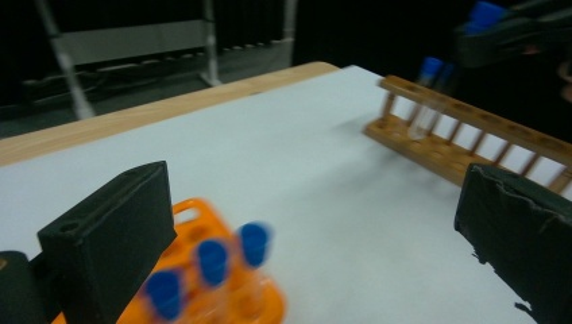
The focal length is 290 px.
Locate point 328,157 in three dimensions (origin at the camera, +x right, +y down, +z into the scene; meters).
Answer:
(0.056, -0.007, 0.387)

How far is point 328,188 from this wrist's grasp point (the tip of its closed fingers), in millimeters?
232

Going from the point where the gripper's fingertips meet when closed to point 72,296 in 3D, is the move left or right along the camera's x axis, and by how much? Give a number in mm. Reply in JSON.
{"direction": "left", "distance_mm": 51}

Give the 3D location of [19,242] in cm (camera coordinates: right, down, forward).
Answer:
(-23.2, 6.9, 25.3)

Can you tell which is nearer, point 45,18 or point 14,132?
point 45,18

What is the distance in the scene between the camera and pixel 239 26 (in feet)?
7.508

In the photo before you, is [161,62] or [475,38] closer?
[475,38]

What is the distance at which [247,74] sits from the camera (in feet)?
6.745

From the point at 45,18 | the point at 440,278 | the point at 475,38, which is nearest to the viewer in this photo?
the point at 475,38

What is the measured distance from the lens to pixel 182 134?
0.399 m

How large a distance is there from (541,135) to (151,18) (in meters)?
2.037

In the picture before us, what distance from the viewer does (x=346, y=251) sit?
275 millimetres

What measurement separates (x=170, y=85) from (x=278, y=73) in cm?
144.8

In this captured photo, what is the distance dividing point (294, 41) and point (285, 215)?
1453 mm

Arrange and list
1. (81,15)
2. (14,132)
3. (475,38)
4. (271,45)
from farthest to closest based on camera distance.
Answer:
(271,45)
(81,15)
(14,132)
(475,38)

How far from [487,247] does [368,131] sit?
1.207 ft

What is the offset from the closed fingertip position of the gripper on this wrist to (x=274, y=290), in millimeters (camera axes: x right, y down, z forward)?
(-17, 76, 76)

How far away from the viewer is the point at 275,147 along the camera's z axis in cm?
39.3

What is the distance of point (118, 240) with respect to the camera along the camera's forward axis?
0.210ft

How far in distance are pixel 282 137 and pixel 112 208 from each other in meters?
0.355

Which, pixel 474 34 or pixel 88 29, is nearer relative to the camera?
pixel 474 34

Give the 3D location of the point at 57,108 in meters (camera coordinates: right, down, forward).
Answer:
(-1.225, -0.290, 1.555)

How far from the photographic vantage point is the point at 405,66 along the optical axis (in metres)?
1.105

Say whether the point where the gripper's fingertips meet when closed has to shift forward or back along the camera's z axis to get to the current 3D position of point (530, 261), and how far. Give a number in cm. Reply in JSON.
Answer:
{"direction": "back", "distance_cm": 5.0}

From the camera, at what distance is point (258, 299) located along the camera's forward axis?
185 millimetres

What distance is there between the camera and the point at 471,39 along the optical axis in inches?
8.09

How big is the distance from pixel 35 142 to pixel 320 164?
0.379 m
